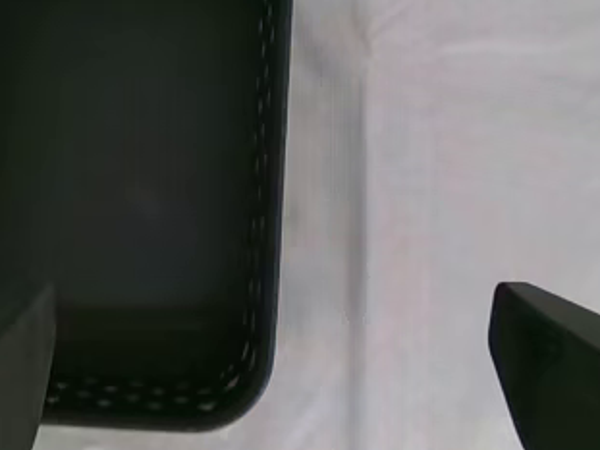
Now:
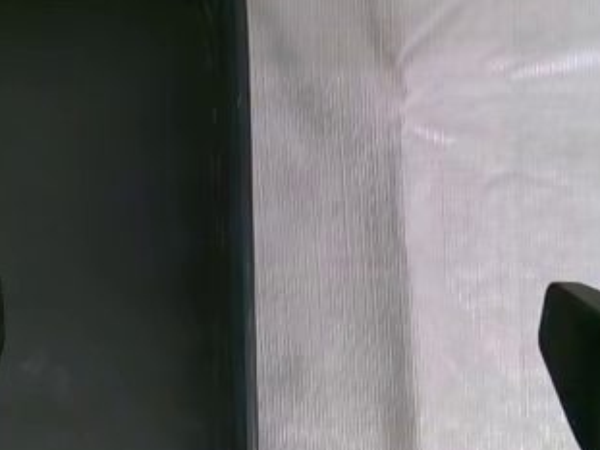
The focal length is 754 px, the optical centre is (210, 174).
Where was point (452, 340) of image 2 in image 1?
[390, 203]
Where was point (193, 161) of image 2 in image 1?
[244, 83]
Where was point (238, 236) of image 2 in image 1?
[278, 93]
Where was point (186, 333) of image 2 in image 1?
[231, 185]
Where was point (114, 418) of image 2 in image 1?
[182, 234]
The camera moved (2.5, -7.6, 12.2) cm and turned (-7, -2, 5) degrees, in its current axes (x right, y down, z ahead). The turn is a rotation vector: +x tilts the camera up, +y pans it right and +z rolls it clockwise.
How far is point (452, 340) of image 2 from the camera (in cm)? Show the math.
In image 1: (390, 203)
Lens distortion: small
Without the rotation = (390, 203) rotated by (7, 2, -5) degrees = (417, 93)
Disparity in y = 93 - 340 = -247 px
Pixels from centre = 93 - 174 = -81 px
Depth = (focal length * move down - pixels from centre * move ahead) / disparity = (754 * (-7.6) - (-81) * 12.2) / (-247) = (-5730.4 - (-988.2)) / (-247) = -4742.2 / (-247) = 19.2 cm
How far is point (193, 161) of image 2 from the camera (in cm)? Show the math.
In image 1: (244, 83)
Lens distortion: small
Without the rotation = (244, 83) rotated by (7, 2, -5) degrees = (259, -16)
Disparity in y = -16 - 161 = -177 px
Pixels from centre = -16 - 174 = -190 px
Depth = (focal length * move down - pixels from centre * move ahead) / disparity = (754 * (-7.6) - (-190) * 12.2) / (-177) = (-5730.4 - (-2318)) / (-177) = -3412.4 / (-177) = 19.3 cm
